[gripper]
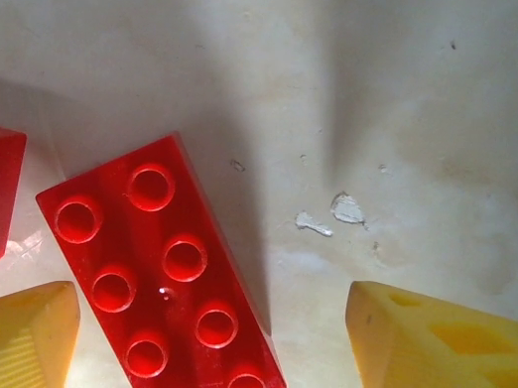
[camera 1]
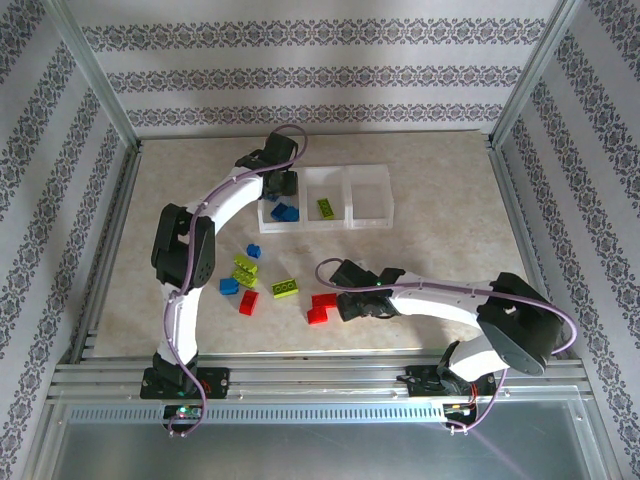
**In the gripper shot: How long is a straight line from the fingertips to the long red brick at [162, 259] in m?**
0.023

